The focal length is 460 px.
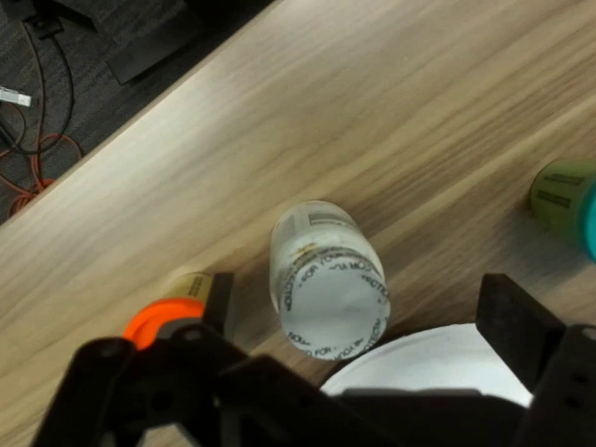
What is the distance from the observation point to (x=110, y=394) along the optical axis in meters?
0.090

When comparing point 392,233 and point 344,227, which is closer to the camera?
point 344,227

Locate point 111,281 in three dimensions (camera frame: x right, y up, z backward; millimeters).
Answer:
(-102, -32, -243)

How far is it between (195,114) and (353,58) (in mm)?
81

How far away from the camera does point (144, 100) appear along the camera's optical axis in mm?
1268

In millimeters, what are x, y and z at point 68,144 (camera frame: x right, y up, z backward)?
(-669, 231, -1294)

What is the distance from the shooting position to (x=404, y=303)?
25.4 centimetres

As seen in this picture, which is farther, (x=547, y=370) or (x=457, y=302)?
(x=457, y=302)

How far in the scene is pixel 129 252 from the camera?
0.240 meters

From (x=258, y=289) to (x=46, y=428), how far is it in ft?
0.552

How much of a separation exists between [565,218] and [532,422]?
0.500 ft

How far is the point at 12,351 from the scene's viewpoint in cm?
25.1

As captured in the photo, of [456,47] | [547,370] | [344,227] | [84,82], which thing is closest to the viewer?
[547,370]

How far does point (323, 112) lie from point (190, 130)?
0.220ft

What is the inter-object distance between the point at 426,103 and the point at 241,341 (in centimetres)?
16.0

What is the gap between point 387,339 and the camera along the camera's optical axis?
0.847 feet

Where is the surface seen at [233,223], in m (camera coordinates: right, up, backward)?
(-0.034, 0.000, -0.238)

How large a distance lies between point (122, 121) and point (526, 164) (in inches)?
48.87

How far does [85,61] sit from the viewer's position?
48.86 inches

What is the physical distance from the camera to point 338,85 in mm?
224

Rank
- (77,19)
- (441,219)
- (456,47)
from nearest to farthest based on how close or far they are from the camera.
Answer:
(456,47)
(441,219)
(77,19)

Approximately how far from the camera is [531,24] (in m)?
0.221

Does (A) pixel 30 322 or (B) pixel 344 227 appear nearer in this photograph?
(B) pixel 344 227
